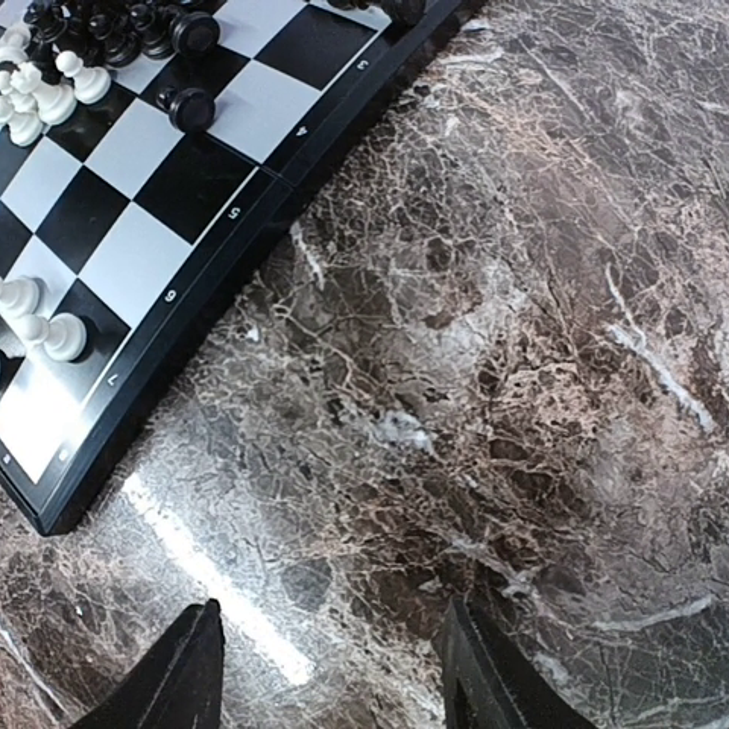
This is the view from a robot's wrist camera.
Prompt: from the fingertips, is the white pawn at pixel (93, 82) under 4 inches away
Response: no

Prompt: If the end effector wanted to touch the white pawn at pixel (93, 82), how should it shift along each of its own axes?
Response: left by 3.6 inches, up by 4.5 inches and forward by 5.2 inches

